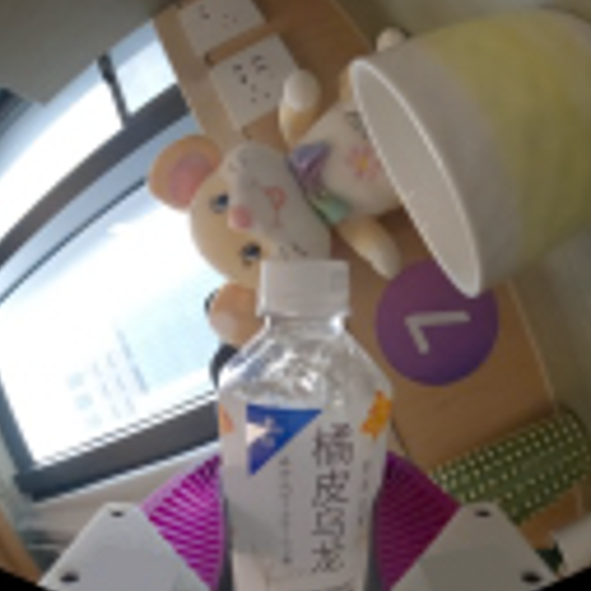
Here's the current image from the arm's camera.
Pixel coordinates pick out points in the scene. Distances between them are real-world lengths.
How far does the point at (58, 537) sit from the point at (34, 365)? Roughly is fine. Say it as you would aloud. Six hundred forty-one millimetres.
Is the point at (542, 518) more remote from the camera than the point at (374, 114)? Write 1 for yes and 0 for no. 1
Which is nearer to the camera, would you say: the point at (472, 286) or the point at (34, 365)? The point at (472, 286).
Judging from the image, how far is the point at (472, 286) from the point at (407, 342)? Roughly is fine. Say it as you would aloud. Two hundred forty-two millimetres.
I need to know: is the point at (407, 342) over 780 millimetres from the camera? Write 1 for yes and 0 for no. 0
